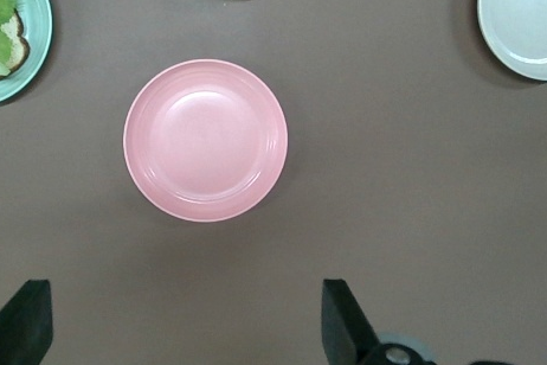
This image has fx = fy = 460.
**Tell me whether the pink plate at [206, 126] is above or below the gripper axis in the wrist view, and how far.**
0.6in up.

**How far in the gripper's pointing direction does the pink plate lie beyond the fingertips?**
16.0in.

